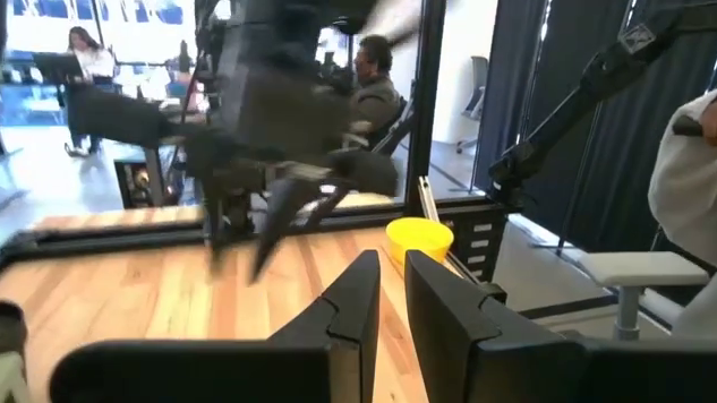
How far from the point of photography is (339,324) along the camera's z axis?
0.063m

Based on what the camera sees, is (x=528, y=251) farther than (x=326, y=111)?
Yes

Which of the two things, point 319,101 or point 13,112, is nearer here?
point 319,101

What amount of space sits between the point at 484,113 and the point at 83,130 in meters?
3.398

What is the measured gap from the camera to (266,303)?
0.538m

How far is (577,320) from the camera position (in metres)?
1.891

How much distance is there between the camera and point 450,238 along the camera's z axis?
65.0 cm

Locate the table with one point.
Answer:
(318,286)

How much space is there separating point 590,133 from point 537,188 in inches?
22.14

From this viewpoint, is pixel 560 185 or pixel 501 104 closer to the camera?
pixel 560 185

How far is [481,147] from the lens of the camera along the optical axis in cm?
332.4

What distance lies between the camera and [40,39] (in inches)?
147.33

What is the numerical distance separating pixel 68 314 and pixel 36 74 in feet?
15.373

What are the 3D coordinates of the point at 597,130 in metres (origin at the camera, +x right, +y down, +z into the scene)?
(1.508, -0.447, 2.292)

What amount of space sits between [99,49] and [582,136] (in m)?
4.596

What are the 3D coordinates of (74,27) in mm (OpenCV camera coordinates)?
(-2920, -1786, 3762)

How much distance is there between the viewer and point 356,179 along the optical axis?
24.2cm

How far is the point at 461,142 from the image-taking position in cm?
436.2
